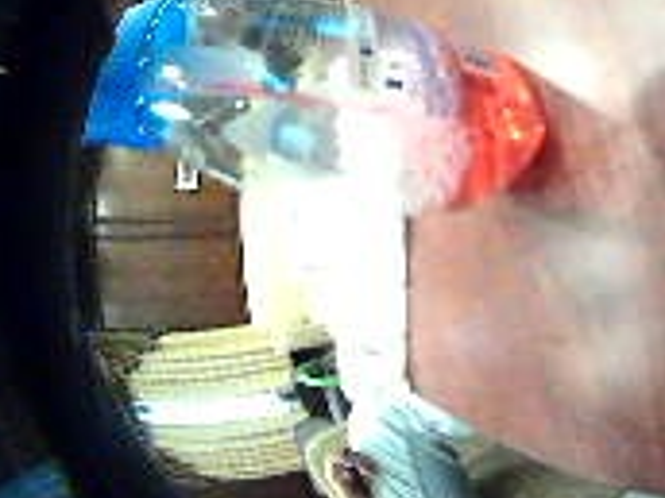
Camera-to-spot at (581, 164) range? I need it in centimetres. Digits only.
8.8

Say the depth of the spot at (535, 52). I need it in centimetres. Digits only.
10.1

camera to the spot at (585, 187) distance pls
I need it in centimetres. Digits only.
8.8

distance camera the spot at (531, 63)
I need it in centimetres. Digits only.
10.4

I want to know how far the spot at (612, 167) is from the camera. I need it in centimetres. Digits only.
7.4

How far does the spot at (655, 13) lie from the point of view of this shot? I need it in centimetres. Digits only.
4.1

